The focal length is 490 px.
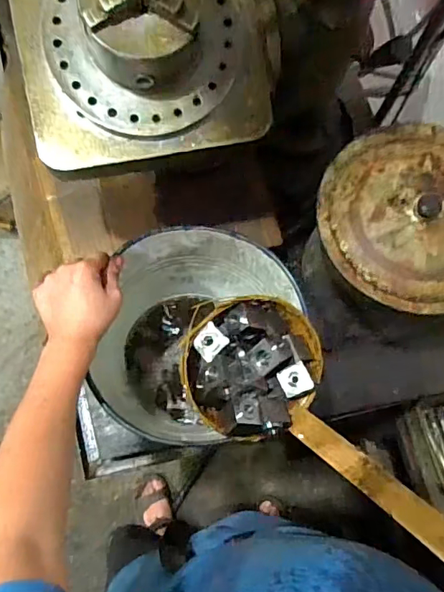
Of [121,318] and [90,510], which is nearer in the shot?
[121,318]

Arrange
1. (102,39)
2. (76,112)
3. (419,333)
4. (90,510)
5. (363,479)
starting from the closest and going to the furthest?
(363,479) → (102,39) → (76,112) → (419,333) → (90,510)

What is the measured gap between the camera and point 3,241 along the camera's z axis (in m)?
1.476

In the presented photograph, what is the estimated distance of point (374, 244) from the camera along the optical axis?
0.632 metres

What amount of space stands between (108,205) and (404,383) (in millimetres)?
530

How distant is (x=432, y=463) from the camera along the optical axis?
0.912 m

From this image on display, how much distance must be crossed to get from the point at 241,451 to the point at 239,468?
0.160 ft

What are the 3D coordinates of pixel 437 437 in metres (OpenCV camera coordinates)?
(0.409, 0.271, 0.924)

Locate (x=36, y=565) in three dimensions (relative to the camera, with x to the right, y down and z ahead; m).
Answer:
(-0.123, 0.178, 0.298)

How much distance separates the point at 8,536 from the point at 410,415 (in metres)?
0.821

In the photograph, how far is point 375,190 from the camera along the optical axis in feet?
2.159

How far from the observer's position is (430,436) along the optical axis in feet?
3.012

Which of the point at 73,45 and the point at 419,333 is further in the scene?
the point at 419,333

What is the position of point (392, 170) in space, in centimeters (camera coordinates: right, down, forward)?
(21.7, -15.6, 66.5)

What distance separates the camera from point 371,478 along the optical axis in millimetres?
419

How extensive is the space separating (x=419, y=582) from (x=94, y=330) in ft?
1.135

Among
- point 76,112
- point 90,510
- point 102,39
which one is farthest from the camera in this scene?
point 90,510

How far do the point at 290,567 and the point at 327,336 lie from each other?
1.562 ft

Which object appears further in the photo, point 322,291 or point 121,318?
point 322,291

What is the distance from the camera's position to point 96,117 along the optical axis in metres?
0.560

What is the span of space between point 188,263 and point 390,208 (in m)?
0.263

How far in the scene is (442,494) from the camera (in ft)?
2.976

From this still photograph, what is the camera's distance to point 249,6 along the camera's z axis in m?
0.591
